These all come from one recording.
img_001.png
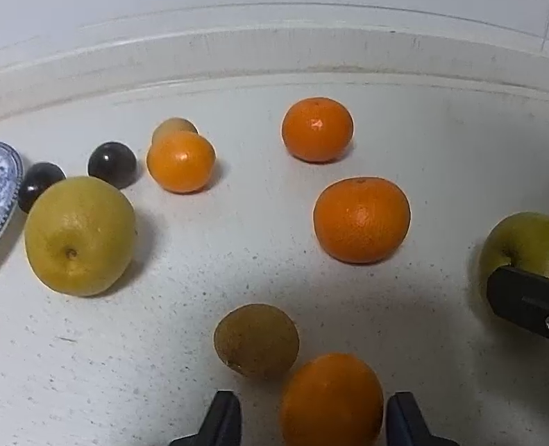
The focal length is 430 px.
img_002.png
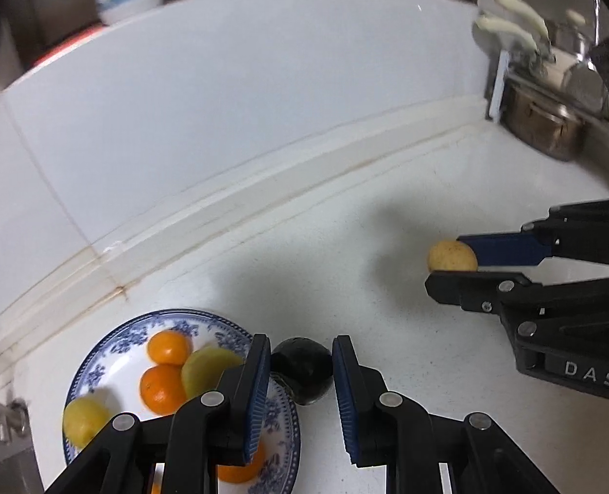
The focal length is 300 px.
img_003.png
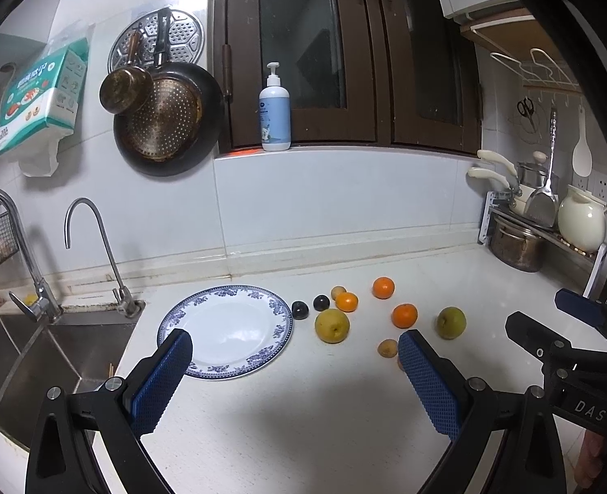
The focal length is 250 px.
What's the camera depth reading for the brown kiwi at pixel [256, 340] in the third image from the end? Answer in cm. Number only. 13.2
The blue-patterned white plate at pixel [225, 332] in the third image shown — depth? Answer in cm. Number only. 36.3
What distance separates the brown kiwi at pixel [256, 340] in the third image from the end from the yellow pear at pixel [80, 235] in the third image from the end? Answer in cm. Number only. 7.7
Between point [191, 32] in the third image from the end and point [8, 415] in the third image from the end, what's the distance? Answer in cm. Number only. 30.9
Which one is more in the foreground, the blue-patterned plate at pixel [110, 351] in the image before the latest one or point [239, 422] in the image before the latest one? point [239, 422] in the image before the latest one
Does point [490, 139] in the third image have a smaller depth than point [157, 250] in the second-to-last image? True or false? false
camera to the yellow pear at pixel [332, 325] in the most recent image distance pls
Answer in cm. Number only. 32.7
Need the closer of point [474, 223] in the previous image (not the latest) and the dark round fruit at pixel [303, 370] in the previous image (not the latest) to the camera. dark round fruit at pixel [303, 370] in the previous image (not the latest)
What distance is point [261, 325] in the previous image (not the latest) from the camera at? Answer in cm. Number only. 25.0
